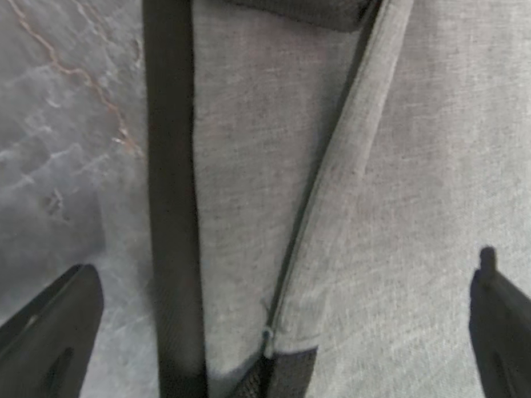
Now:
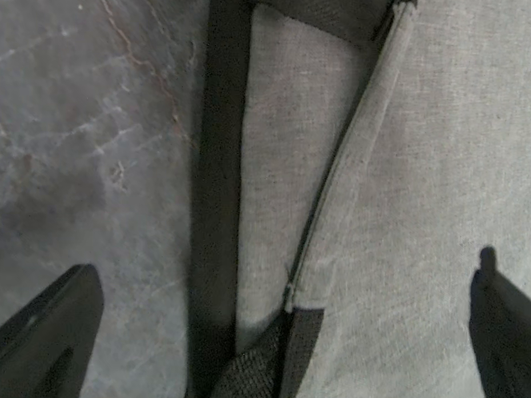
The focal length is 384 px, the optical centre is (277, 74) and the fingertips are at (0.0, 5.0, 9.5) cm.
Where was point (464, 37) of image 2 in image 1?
[485, 7]
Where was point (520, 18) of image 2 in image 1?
out of view
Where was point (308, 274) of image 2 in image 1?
[291, 311]
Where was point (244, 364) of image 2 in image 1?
out of view
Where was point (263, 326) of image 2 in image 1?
[238, 375]
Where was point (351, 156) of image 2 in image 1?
[338, 167]
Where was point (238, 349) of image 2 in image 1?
out of view
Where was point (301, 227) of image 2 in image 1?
[281, 256]
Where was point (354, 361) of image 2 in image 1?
out of view
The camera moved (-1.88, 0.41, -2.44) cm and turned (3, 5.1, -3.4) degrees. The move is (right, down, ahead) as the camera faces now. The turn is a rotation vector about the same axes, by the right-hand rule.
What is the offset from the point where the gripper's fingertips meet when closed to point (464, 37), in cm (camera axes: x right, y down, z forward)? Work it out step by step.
Match in image 1: (485, 7)
Lens distortion: small
Corrected for the turn = (485, 7) rotated by (-3, -5.1, 3.4) degrees = (444, 41)
Disparity in x = 444 - 464 = -20 px
Pixels from centre = 444 - 277 = 167 px
Depth = (focal length * move right - pixels from centre * move ahead) / disparity = (384 * (-1.88) - 167 * (-2.44)) / (-20) = (-721.92 - (-407.48)) / (-20) = -314.44 / (-20) = 15.7 cm
Right of the camera = (x - centre x) * depth / focal length = (464 - 277) * 15.7 / 384 = 7.6 cm
Down from the camera = (y - centre y) * depth / focal length = (37 - 74) * 15.7 / 384 = -1.5 cm
Offset = (right, down, depth) - fingertips = (7.6, -1.5, 15.7) - (0.0, 5.0, 9.5) = (7.6, -6.5, 6.2) cm
Would closing now pinch that exact spot? no
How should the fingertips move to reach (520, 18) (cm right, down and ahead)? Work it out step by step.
Match in image 1: out of view, so can't triangulate
Estimated depth ~ 18.4 cm
Right of the camera ~ 11.7 cm
Down from the camera ~ -2.5 cm
Offset = (right, down, depth) - fingertips = (11.7, -2.5, 18.4) - (0.0, 5.0, 9.5) = (11.7, -7.5, 8.9) cm
Would closing now pinch that exact spot? no
